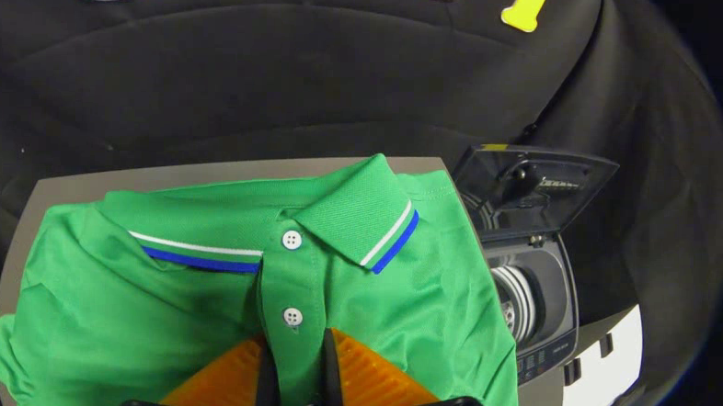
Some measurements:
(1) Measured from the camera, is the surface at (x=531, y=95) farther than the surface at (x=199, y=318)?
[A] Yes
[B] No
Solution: [A]
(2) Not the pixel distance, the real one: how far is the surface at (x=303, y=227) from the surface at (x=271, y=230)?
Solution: 1.7 cm
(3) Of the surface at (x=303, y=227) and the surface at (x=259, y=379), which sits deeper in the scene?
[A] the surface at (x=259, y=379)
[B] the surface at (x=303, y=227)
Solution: [B]
